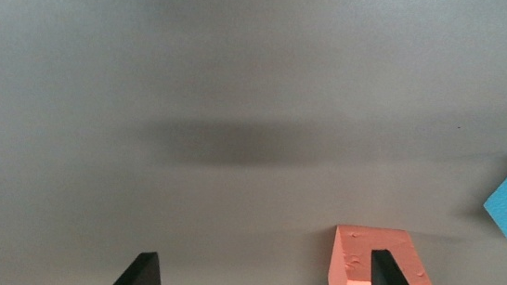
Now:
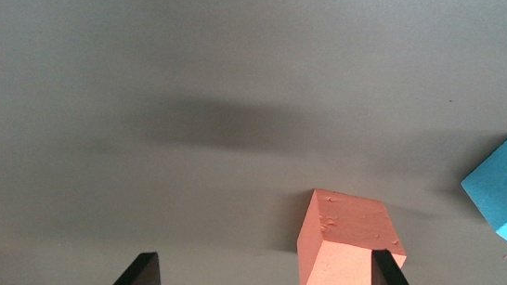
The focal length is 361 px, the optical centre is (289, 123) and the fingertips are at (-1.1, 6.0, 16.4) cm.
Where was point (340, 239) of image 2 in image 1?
[364, 276]
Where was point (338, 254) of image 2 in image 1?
out of view
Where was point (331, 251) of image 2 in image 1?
out of view
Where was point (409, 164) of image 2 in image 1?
[428, 191]
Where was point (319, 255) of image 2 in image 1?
out of view
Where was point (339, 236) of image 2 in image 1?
[363, 273]
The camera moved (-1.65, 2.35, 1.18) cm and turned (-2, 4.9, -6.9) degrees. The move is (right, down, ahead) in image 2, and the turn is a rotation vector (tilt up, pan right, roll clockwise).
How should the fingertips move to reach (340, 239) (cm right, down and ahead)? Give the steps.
In image 1: (364, 276)
Lens distortion: small
Corrected for the turn = (364, 276) rotated by (2, -4.9, 6.9) degrees = (314, 266)
Shift in y = 266 − 239 = 27 px
Pixels from centre = 266 − 123 = 143 px
Depth = (focal length × move down − pixels from centre × move ahead) / shift = (361 × 2.35 − 143 × 1.18) / 27 = (848.35 − 168.74) / 27 = 679.61 / 27 = 25.2 cm
Right of the camera = (x − centre x) × depth / focal length = (340 − 289) × 25.2 / 361 = 3.6 cm
Down from the camera = (y − centre y) × depth / focal length = (239 − 123) × 25.2 / 361 = 8.1 cm
Offset = (right, down, depth) − fingertips = (3.6, 8.1, 25.2) − (-1.1, 6.0, 16.4) = (4.7, 2.1, 8.8) cm
Between the fingers? no
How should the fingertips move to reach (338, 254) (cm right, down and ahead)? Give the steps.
In image 1: out of view, so can't triangulate
Depth by eye ≈ 24.3 cm
Right of the camera = (x − centre x) × depth / focal length = (338 − 289) × 24.3 / 361 = 3.3 cm
Down from the camera = (y − centre y) × depth / focal length = (254 − 123) × 24.3 / 361 = 8.8 cm
Offset = (right, down, depth) − fingertips = (3.3, 8.8, 24.3) − (-1.1, 6.0, 16.4) = (4.4, 2.8, 7.9) cm
Between the fingers? no
